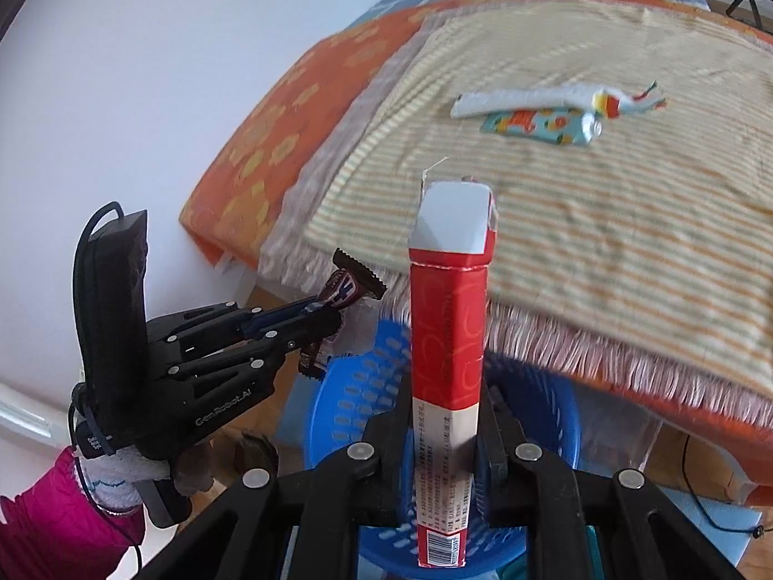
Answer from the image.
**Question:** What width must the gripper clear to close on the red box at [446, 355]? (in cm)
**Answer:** Close to 1.9 centimetres.

